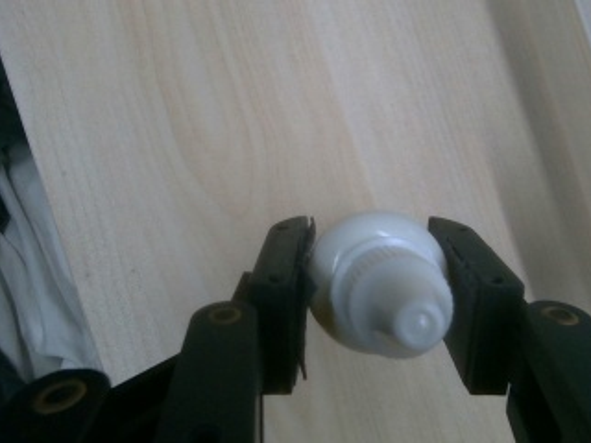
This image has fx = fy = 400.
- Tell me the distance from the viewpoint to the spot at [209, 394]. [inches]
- 2.1 inches
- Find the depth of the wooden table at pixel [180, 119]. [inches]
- 5.8 inches
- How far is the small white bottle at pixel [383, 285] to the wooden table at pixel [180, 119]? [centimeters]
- 10.6 centimeters
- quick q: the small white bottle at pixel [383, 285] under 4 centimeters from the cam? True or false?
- false
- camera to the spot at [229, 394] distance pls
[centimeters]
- 5.3 centimeters
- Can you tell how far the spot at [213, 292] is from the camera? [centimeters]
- 14.7 centimeters
